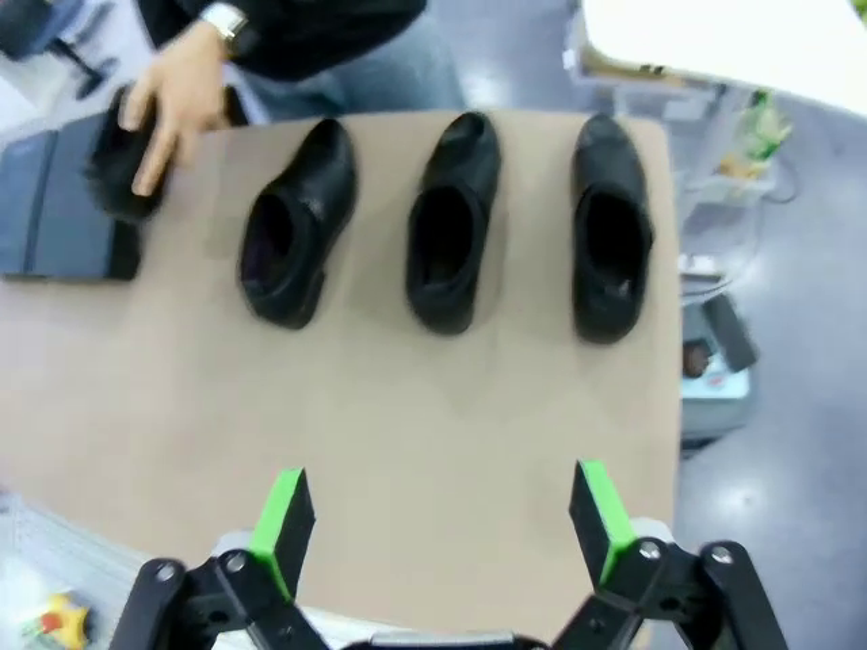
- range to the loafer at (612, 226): 45cm
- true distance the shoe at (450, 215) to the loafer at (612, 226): 16cm
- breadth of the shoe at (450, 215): 7cm
